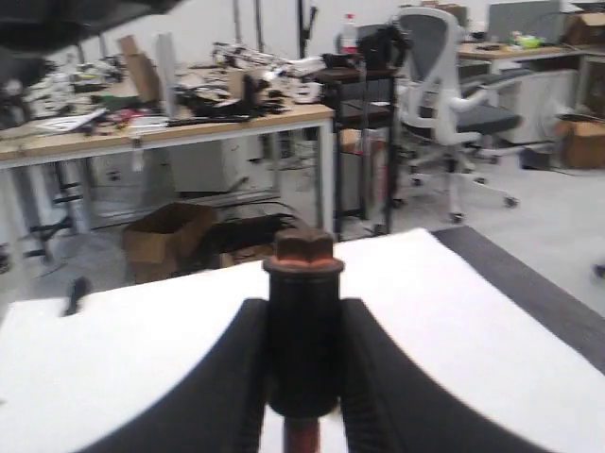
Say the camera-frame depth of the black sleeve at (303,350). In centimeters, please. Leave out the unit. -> 10.6
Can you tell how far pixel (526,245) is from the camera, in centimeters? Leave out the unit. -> 219.5
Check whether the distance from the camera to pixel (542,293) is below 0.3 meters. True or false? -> false
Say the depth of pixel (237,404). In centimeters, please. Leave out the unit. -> 7.2
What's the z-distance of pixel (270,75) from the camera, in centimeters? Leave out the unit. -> 193.0
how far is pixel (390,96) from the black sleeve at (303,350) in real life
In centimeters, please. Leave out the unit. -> 214.7
